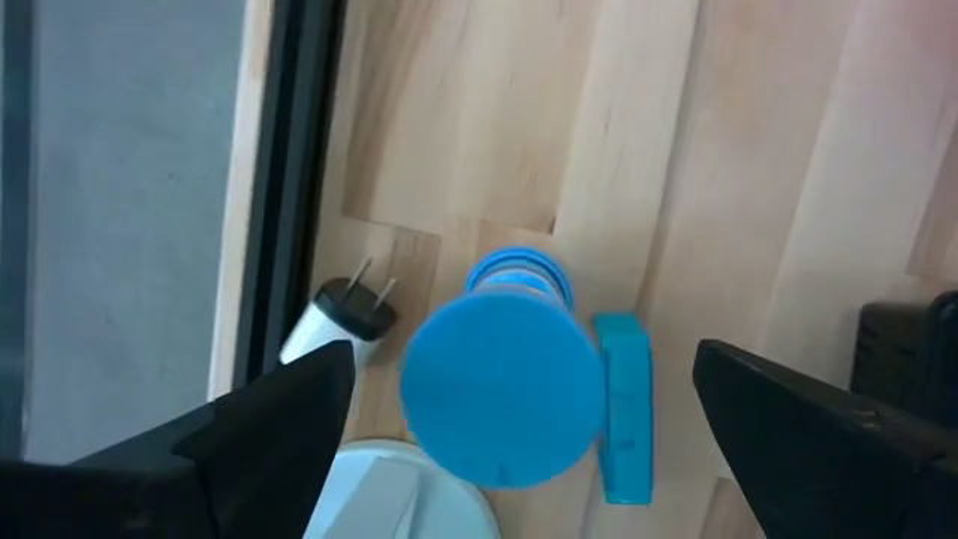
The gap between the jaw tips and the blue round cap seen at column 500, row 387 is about 1.4 cm.
